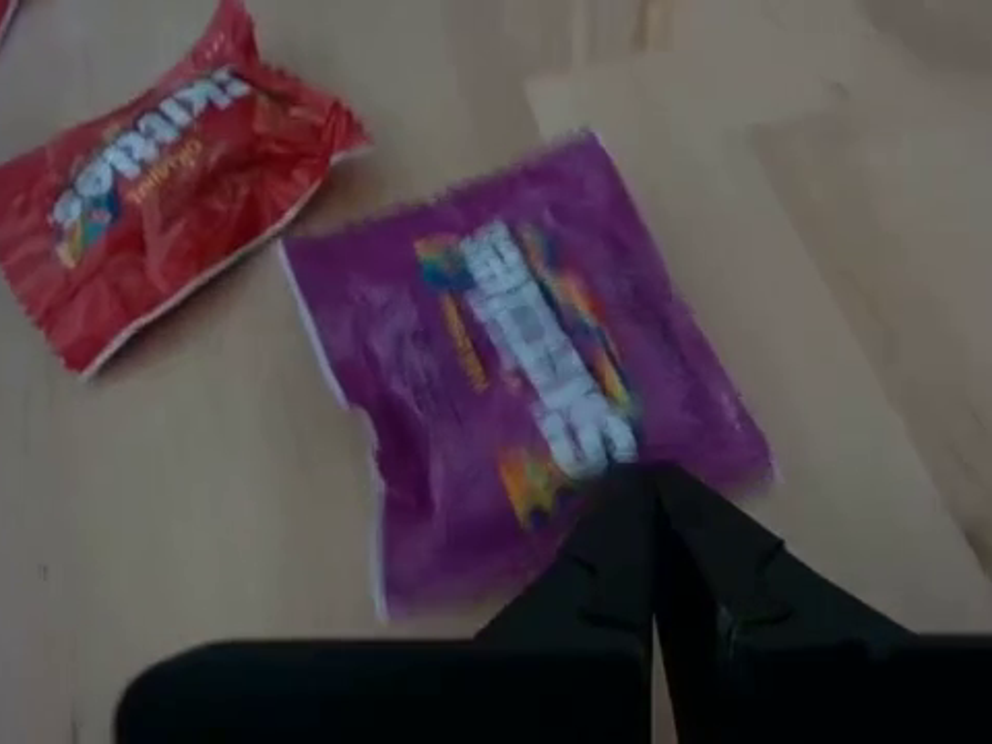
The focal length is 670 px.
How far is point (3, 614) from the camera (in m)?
0.119
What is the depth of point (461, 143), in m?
0.162
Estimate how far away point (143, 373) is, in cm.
13.9
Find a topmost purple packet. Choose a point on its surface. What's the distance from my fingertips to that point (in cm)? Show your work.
Where the fingertips would meet: pixel (638, 494), depth ≈ 11.0 cm
Topmost purple packet: pixel (511, 342), depth ≈ 12.3 cm
Ahead = object depth − fingertip depth = 12.3 − 11.0 = 1.3 cm
Right of the fingertips ≈ -2.2 cm
Down from the fingertips ≈ -2.6 cm
Distance = √(ahead² + right² + down²) = √(1.3² + (-2.2)² + (-2.6)²) = 3.6 cm
